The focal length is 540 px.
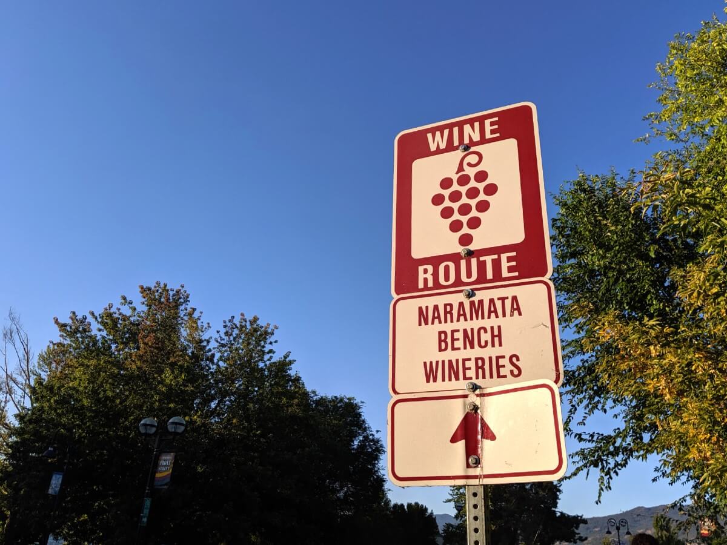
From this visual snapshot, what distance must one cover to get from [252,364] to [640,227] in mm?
22256

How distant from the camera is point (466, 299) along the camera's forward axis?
8.05 ft

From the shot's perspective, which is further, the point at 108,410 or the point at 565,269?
the point at 108,410

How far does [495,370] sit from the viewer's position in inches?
88.9

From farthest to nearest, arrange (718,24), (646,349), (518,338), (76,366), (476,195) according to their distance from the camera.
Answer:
(76,366) → (718,24) → (646,349) → (476,195) → (518,338)

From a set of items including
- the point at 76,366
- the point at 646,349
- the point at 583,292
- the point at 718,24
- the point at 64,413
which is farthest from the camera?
the point at 76,366

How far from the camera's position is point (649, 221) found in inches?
590

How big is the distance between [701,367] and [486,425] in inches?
362

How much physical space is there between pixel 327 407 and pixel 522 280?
48.2 m

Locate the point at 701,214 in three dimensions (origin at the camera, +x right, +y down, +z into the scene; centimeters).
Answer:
(625, -108, 1003)

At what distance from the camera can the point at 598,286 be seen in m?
15.5

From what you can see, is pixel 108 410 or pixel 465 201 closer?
pixel 465 201

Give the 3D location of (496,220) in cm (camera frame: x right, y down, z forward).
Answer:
(62, -24, 255)

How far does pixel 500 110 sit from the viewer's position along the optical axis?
291 centimetres

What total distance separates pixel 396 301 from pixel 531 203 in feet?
2.58

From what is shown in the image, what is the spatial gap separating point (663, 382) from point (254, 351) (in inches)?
982

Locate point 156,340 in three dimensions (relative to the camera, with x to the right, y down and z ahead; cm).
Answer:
(-1184, 385, 3100)

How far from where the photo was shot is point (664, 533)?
998 inches

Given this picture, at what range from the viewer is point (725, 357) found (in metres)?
9.69

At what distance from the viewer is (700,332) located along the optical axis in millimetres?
10438

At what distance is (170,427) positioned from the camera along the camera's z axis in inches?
613

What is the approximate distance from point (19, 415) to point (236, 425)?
384 inches
